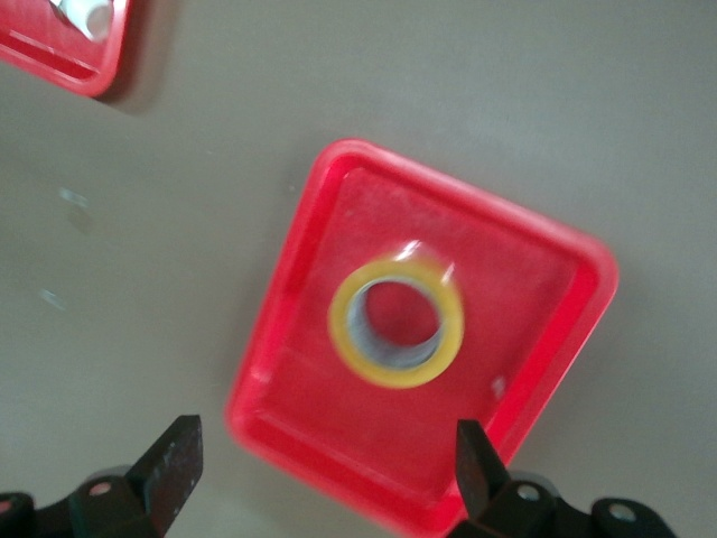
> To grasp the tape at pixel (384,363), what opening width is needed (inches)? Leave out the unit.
4.4
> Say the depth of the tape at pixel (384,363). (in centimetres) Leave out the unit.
38.0
